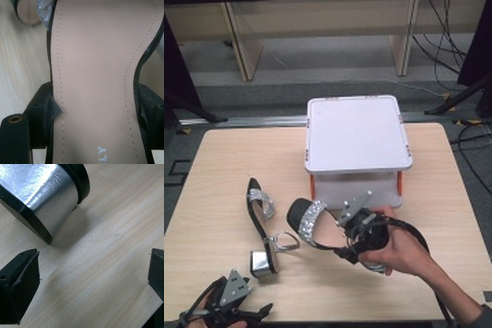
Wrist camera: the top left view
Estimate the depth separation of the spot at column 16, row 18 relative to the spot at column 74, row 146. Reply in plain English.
It's 6.3 inches deeper.
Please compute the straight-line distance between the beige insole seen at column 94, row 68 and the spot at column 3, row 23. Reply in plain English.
Straight line: 8.6 inches.
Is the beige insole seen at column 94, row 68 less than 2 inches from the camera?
No.
